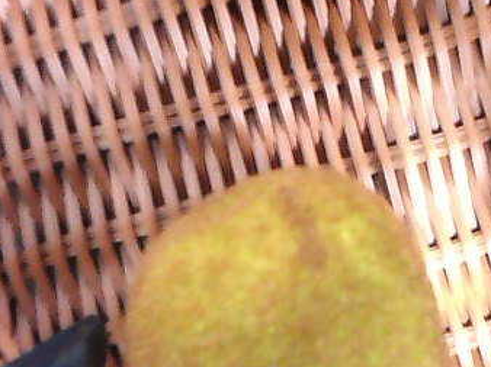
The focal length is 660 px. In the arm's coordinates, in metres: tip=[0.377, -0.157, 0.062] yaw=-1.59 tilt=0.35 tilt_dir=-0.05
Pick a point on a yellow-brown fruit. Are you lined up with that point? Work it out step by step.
Yellow-brown fruit: pixel (292, 347)
Going straight down, the gripper lands at: (330, 330)
Gap right in the picture ≈ -0.006 m
Gap up in the picture ≈ 0.004 m
Picture right, in the arm's axes = (cos(yaw), sin(yaw)) = (cos(-1.59), sin(-1.59)) = (-0.019, -1.000)
Picture up, in the arm's axes = (-sin(yaw), cos(yaw)) = (1.000, -0.019)
Move = gap right * picture right + gap up * picture up = -0.006 * (-0.019, -1.000) + 0.004 * (1.000, -0.019) = (0.004, 0.006) m
Goal = tip + move = (0.377, -0.157) + (0.004, 0.006) = (0.381, -0.151) m
Length of the move = sqrt(0.004^2 + 0.006^2) = 0.007 m
Lined up (within 0.02 m)? 0.007 < 0.02, so yes
